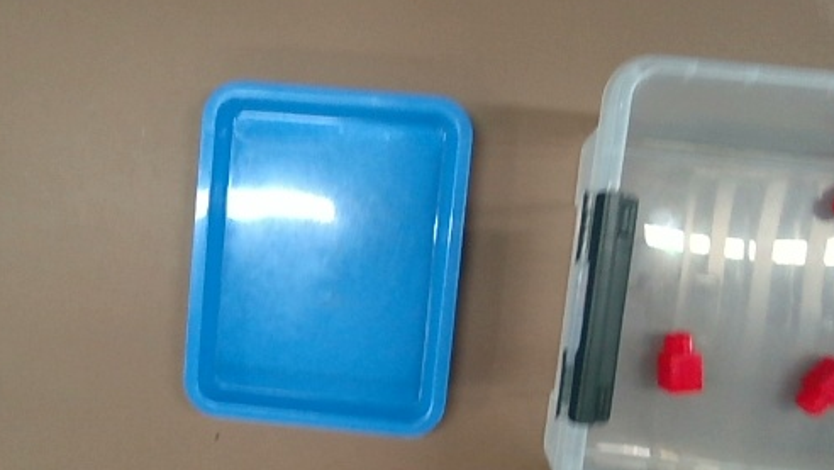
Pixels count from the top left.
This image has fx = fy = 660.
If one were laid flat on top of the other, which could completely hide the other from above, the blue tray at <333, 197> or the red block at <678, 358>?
The blue tray
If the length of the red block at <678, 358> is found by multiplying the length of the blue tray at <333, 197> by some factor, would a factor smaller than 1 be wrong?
No
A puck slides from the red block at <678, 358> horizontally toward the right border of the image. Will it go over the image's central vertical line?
No
